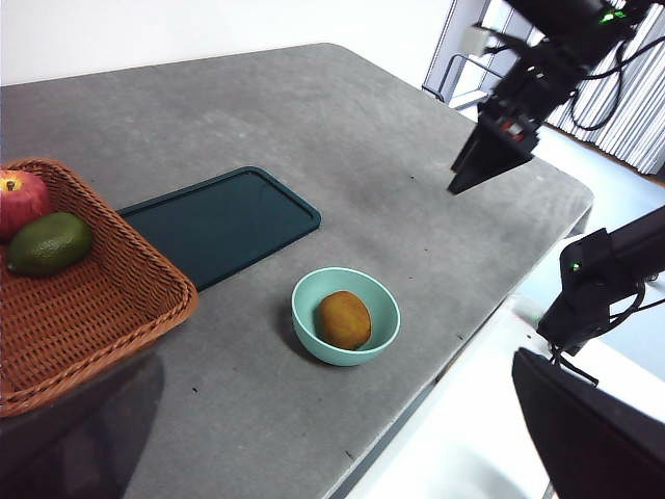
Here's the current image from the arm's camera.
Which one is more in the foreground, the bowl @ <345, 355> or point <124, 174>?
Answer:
The bowl @ <345, 355>, it seems.
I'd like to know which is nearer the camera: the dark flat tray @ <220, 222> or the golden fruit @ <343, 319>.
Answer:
The golden fruit is the nearer one.
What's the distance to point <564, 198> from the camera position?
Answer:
94.7cm from the camera.
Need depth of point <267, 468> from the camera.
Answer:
It's 41.6cm away.
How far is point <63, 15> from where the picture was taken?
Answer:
Looks like 74.9cm.
